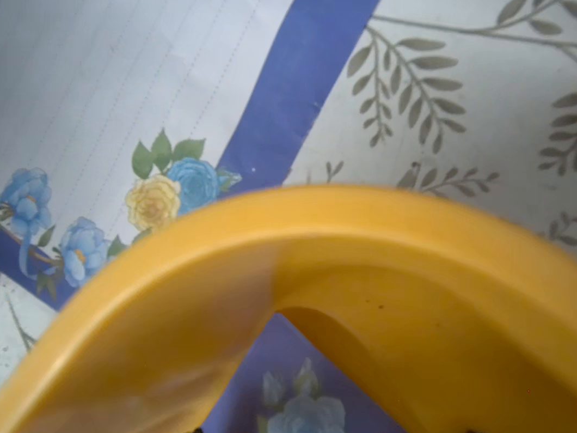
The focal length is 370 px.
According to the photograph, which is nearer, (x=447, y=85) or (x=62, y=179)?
(x=447, y=85)

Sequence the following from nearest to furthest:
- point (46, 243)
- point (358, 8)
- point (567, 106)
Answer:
point (567, 106)
point (358, 8)
point (46, 243)

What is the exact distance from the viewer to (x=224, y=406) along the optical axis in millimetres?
108

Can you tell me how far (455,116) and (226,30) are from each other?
7.5cm

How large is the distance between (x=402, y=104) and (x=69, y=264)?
0.391 ft

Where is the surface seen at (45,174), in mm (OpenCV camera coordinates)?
(-82, -13, 141)

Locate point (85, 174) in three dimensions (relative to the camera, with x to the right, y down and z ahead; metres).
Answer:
(-0.067, -0.012, 0.136)

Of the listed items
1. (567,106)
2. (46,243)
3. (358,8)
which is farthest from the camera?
(46,243)

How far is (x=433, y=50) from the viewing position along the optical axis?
4.02 inches

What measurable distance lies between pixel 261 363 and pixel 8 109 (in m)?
0.124

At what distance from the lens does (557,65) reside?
0.091 metres

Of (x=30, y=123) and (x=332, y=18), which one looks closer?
(x=332, y=18)

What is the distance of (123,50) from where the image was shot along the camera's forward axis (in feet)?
0.444

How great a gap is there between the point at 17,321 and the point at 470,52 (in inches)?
6.64

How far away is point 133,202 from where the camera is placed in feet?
0.422

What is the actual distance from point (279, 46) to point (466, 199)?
0.070 meters

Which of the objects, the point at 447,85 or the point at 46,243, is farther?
the point at 46,243

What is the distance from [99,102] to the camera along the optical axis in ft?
0.448

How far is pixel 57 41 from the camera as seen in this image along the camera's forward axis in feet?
0.475

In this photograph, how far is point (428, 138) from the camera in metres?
0.100

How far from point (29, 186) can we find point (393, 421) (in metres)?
0.141

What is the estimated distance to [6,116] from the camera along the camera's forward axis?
0.484 ft

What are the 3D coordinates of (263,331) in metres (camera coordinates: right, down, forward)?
(-0.007, 0.031, 0.106)
